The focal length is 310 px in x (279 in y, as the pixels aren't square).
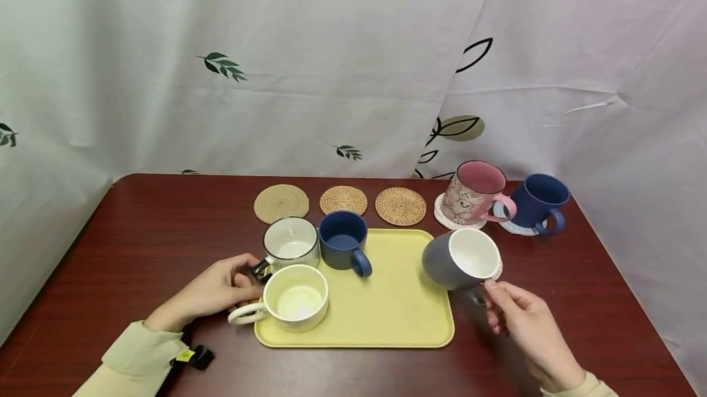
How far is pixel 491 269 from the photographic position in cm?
42.7

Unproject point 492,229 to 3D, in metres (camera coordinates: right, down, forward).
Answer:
(0.277, 0.067, 0.618)

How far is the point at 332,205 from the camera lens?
63.6cm

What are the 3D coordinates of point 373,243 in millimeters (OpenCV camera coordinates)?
(37, 94, 583)

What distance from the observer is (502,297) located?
399 mm

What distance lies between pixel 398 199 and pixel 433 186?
10.6 centimetres

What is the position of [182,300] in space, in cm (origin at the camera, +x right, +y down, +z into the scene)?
(-23.9, 15.8, 43.7)

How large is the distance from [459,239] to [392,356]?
21.6cm

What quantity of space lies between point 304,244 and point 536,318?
0.355 metres

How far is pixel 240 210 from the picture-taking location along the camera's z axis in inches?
24.42

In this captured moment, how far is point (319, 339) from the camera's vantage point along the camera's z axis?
47.1cm

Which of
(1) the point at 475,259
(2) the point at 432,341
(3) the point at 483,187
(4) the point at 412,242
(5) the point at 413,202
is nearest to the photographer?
(1) the point at 475,259

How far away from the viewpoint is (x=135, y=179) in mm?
657

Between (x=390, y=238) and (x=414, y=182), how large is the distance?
0.641 feet

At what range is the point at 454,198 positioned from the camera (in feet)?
1.874

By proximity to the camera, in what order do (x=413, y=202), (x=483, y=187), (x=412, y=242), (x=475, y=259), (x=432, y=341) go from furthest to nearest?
(x=413, y=202) → (x=412, y=242) → (x=483, y=187) → (x=432, y=341) → (x=475, y=259)

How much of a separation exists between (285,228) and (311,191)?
7.14 inches

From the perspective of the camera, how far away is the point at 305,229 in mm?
501

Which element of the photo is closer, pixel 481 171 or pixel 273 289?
pixel 273 289

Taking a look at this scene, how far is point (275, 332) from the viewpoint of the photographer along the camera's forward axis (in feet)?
1.562

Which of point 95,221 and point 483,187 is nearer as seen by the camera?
point 483,187

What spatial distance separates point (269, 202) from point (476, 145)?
436mm

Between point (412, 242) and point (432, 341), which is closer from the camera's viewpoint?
point (432, 341)
